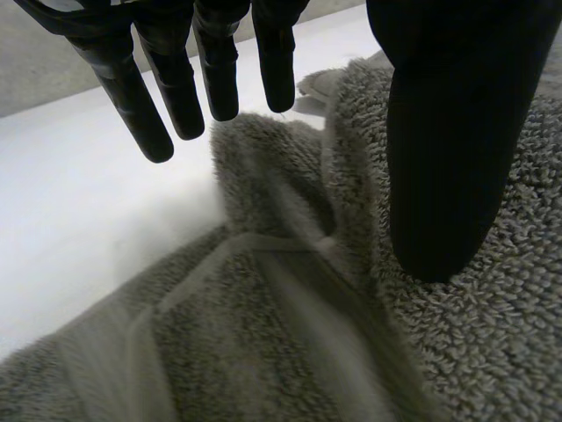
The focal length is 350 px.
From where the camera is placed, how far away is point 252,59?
0.56 m

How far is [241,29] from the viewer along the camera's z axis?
706 millimetres

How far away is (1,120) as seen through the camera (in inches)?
20.78

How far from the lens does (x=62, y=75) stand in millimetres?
577

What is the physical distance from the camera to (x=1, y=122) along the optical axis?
0.51 meters

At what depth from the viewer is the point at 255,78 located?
0.47m
